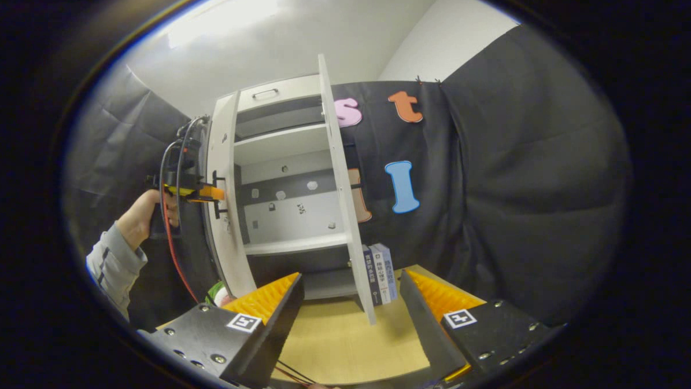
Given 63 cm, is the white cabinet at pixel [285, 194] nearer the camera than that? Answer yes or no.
no
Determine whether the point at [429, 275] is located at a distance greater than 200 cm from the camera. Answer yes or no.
no
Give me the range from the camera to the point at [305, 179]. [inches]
roughly 34.5 in
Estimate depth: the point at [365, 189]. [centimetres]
roughly 96.2 cm
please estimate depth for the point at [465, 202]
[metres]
roughly 0.946 m
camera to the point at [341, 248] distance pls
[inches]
roughly 35.2 in
